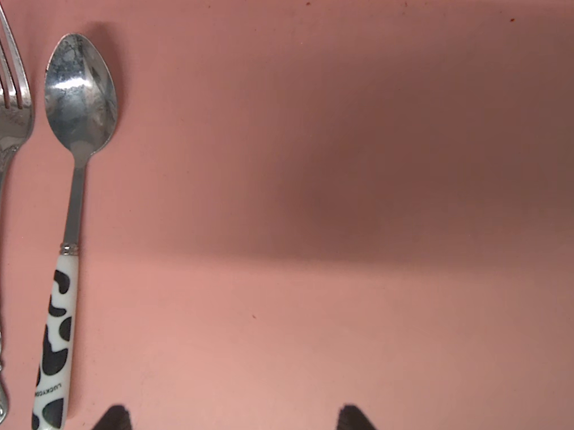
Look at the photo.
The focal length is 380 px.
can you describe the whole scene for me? a spoon with a white handle and black cow-like patches lies on a plain pink surface, with part of a metal fork beside it at the left edge. the rest of the surface is mostly empty, with a soft shadow across the upper part and a few tiny dark specks. two dark tips, probably the gripper's, poke in at the bottom.
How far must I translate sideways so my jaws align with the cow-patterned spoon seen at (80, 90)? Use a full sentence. The left/right displacement of the cow-patterned spoon seen at (80, 90) relative to the tool tip is 7.6 centimetres left.
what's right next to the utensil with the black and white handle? a metal fork is just to the left of it, partly cut off by the edge of the photo.
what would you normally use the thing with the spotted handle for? it's a spoon, so it's normally used for eating or stirring food and drinks.
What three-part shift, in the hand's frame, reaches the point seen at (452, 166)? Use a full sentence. Seen from the gripper's frame, the fingertips reach the point seen at (452, 166) by moving 11.0 centimetres right, 2.0 centimetres up and 11.9 centimetres forward.
